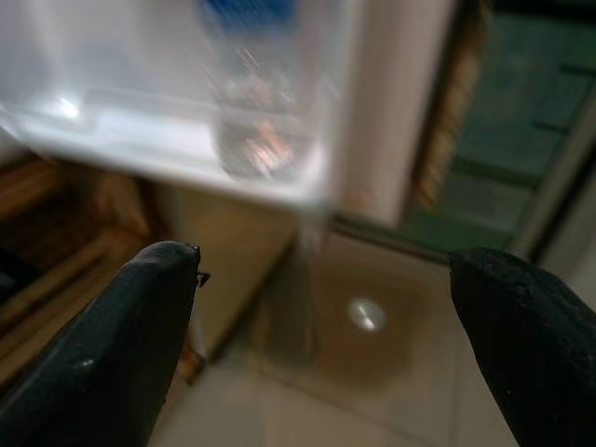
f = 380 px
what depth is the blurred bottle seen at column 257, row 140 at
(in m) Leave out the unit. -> 0.272
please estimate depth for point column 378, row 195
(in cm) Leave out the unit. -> 29.3
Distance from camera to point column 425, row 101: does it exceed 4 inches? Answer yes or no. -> yes
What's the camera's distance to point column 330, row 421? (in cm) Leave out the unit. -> 83.0
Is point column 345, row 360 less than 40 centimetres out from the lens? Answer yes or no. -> no
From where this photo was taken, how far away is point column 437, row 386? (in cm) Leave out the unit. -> 88.4
